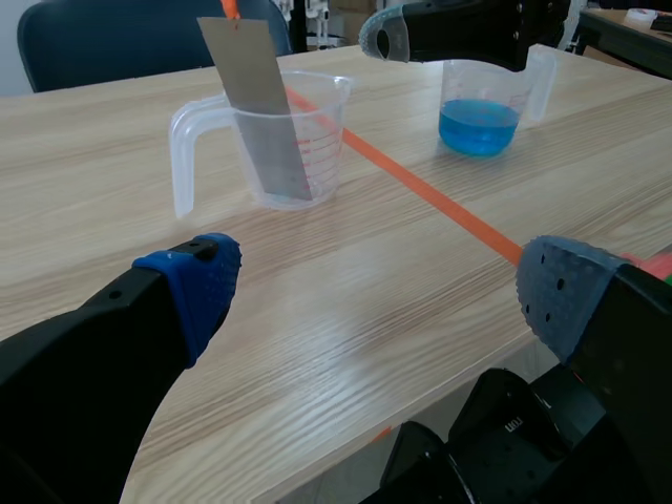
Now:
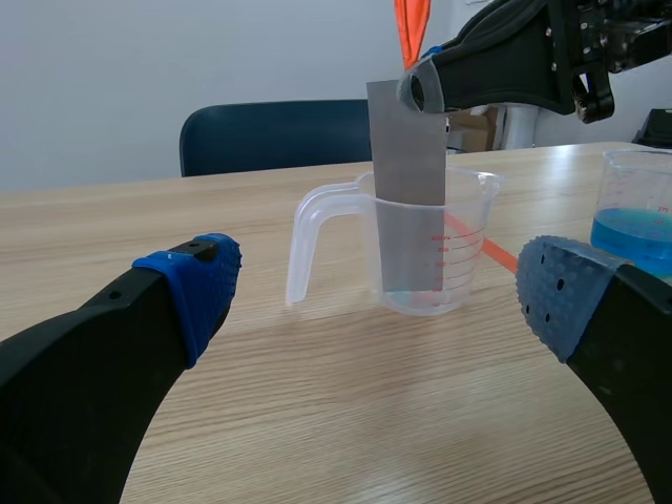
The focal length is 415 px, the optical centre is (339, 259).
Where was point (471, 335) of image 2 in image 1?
[339, 221]
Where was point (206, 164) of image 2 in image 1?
[60, 72]
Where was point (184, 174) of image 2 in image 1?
[36, 89]
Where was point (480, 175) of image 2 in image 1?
[336, 80]
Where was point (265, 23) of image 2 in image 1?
out of view
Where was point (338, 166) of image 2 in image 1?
[210, 69]
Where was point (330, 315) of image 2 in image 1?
[218, 220]
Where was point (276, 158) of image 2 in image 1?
[140, 62]
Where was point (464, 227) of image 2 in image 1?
[321, 130]
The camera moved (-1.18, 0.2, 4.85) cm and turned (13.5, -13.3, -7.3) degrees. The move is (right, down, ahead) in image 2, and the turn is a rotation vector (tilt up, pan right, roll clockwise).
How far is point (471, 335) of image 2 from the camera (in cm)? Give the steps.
Same point in image 1: (339, 221)
Lens distortion: small
Corrected for the turn = (339, 221) rotated by (-13.5, 13.3, 7.3) degrees = (436, 326)
Shift in x = 436 - 471 = -35 px
Pixels from centre = 436 - 339 = 97 px
Depth = (focal length * move right - pixels from centre * move ahead) / shift = (415 * (-1.18) - 97 * 4.85) / (-35) = (-489.7 - 470.45) / (-35) = -960.15 / (-35) = 27.4 cm
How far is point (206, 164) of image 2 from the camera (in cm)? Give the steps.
Same point in image 1: (60, 72)
Lens distortion: small
Corrected for the turn = (60, 72) rotated by (-13.5, 13.3, 7.3) degrees = (212, 171)
Shift in y = 171 - 164 = 7 px, too small to triangulate
Estimated depth ≈ 70.4 cm
